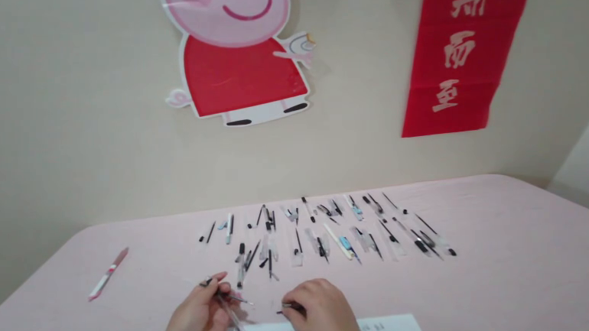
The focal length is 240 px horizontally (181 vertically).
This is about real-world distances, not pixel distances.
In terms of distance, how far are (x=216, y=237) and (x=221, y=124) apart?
1.146 ft

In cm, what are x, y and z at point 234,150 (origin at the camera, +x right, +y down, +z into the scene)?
(-14.5, -4.7, 56.5)

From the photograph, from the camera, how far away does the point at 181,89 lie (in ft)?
1.479

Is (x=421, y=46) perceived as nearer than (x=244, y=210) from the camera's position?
Yes

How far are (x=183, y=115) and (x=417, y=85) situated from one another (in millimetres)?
518

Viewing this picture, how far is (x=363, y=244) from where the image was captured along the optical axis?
1.695 ft

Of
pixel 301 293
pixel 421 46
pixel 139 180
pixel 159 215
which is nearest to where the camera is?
pixel 301 293

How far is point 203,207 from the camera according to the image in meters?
0.662

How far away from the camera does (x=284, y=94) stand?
1.592ft

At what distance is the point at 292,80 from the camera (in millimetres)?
466

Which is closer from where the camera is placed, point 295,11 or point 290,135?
point 295,11

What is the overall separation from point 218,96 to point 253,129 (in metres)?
0.118

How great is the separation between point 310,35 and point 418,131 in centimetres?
39.4

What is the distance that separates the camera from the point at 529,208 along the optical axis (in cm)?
59.6

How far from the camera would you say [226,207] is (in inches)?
26.51

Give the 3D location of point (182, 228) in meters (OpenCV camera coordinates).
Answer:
(-0.285, 0.211, 0.602)

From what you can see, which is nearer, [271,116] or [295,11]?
[295,11]

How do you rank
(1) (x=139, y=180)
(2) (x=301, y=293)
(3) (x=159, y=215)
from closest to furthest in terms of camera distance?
(2) (x=301, y=293), (1) (x=139, y=180), (3) (x=159, y=215)

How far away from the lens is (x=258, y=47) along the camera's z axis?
0.416 meters

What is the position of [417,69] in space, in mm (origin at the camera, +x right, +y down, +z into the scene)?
(257, -270, 508)

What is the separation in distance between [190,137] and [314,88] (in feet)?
1.008

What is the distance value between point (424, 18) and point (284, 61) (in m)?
0.283

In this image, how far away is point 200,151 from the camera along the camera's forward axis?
0.551 metres
